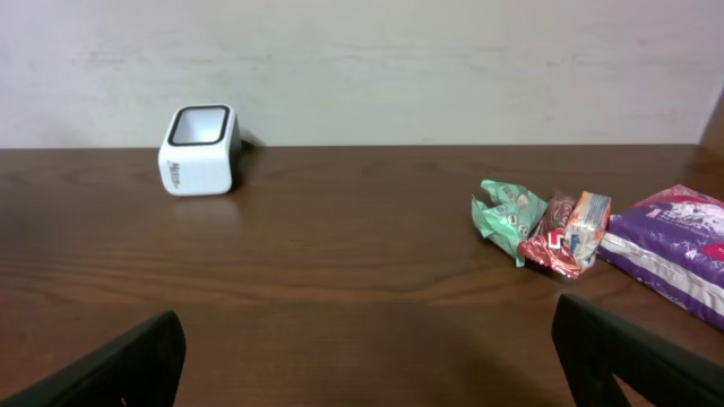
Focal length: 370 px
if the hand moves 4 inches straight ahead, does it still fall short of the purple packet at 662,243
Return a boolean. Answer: true
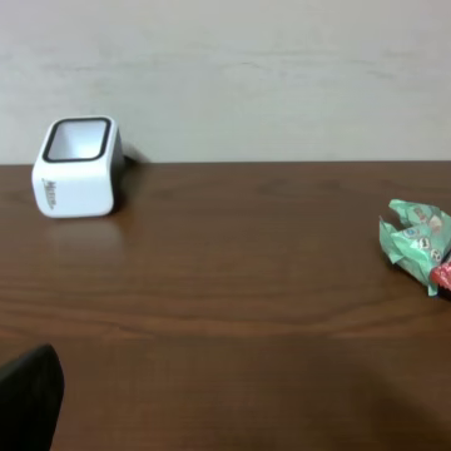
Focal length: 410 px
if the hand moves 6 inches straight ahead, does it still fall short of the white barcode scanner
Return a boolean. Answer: true
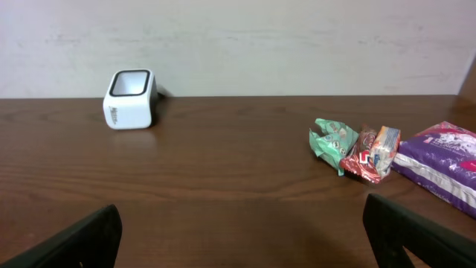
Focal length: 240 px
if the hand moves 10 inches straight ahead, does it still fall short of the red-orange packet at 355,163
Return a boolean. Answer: false
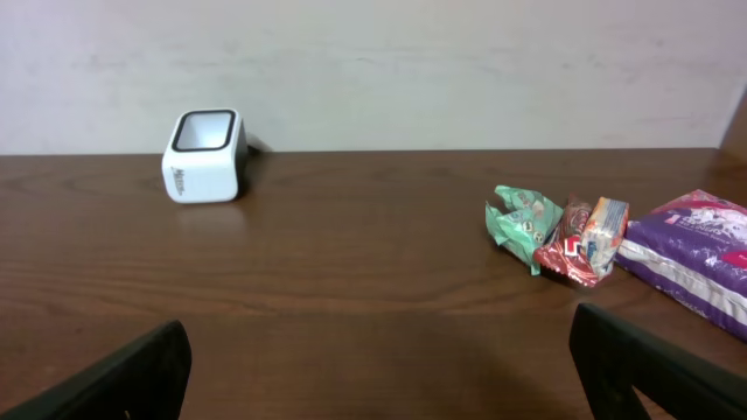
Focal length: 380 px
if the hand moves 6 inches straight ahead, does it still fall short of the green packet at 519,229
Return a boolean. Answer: true
